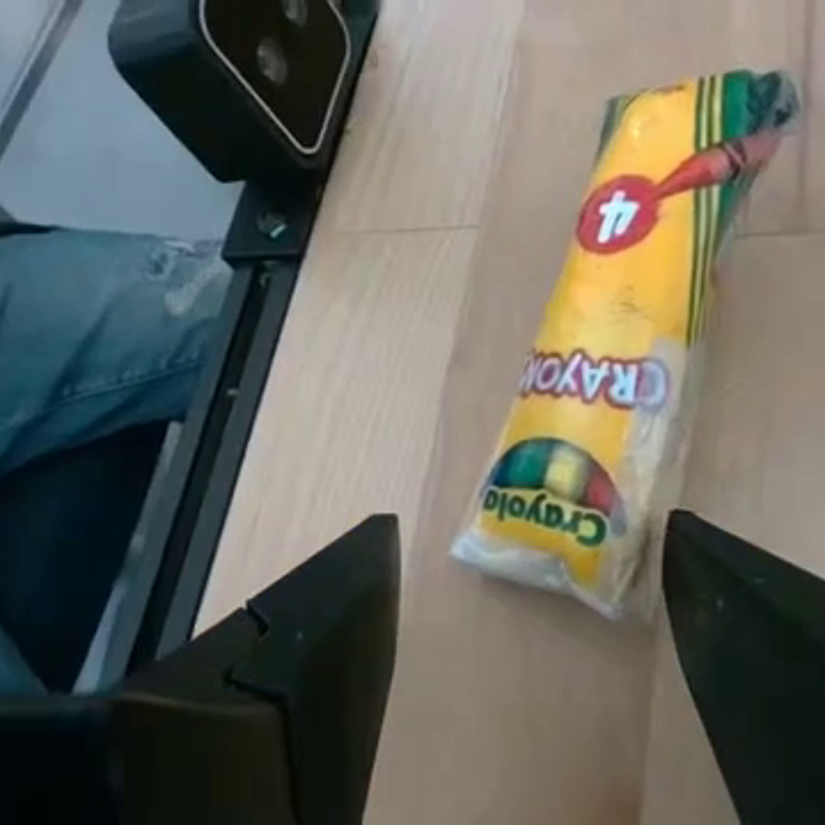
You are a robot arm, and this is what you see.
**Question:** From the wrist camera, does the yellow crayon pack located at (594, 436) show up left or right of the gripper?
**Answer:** Right.

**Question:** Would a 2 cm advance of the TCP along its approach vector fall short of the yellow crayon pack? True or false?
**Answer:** False.

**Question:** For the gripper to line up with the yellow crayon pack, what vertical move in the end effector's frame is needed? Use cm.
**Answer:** 1.3 cm up.

